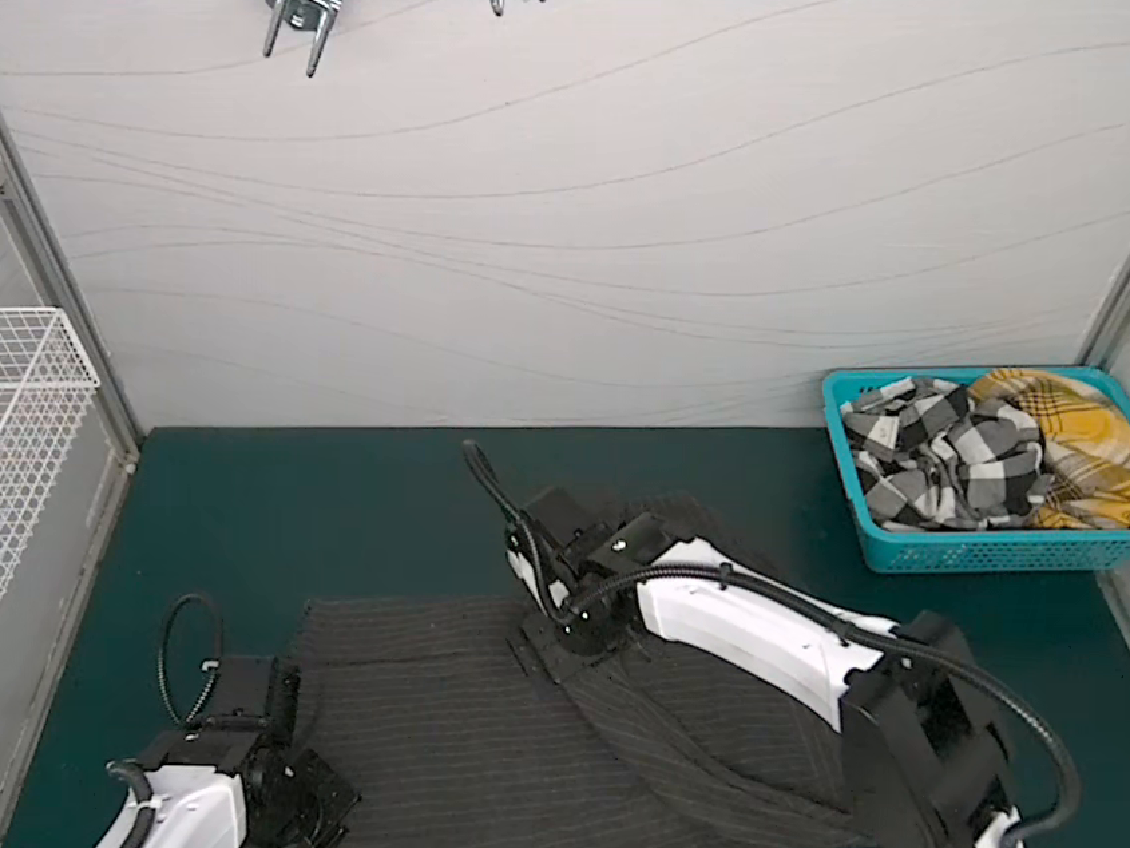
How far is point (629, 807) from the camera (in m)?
0.92
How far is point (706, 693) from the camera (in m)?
0.97
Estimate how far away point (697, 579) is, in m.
0.68
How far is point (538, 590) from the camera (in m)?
0.80
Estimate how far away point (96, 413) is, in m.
1.21
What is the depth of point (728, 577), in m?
0.66
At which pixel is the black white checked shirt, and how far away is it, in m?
(931, 454), 1.119 m
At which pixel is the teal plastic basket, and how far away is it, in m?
(892, 551), 1.065 m
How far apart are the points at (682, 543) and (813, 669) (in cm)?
15.1
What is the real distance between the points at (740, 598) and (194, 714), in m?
0.40
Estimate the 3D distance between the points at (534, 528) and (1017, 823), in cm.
39.3
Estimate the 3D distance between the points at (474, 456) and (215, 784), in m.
0.33
